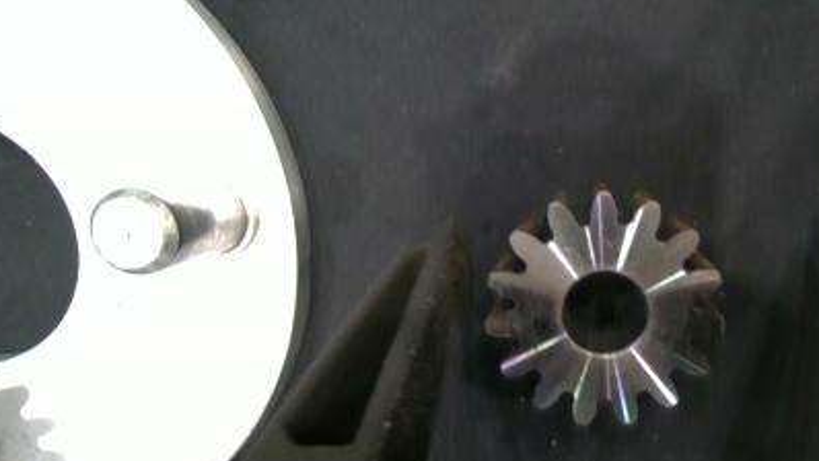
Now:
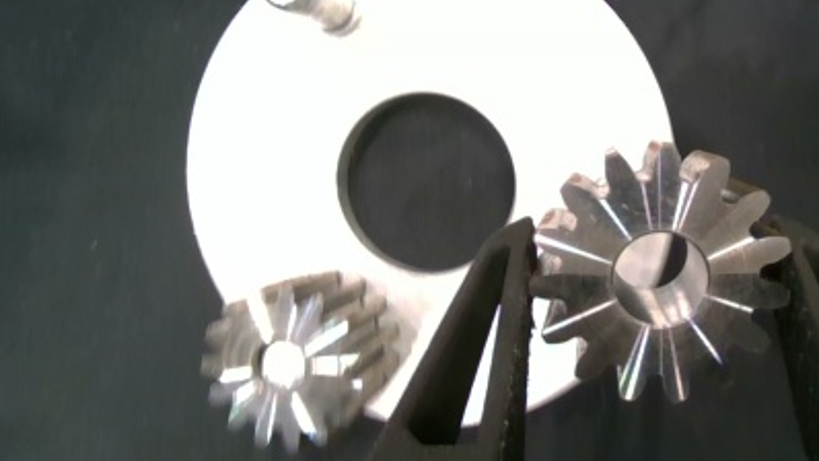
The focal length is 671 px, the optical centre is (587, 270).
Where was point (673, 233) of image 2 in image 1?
moved
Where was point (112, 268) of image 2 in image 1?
out of view
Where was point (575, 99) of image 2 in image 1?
[119, 88]
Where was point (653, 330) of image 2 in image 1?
moved
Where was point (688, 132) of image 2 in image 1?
[301, 106]
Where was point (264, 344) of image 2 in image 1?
out of view
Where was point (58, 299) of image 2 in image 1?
out of view
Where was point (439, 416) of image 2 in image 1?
on the gripper
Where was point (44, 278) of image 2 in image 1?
out of view
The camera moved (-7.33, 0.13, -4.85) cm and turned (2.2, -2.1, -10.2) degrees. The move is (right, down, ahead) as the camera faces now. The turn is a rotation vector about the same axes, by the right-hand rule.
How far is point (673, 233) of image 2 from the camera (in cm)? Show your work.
Same point in image 1: it moved, so can't triangulate
Depth by eye ≈ 10.5 cm
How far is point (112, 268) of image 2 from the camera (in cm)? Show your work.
Same point in image 1: out of view, so can't triangulate
Depth by eye ≈ 20.0 cm
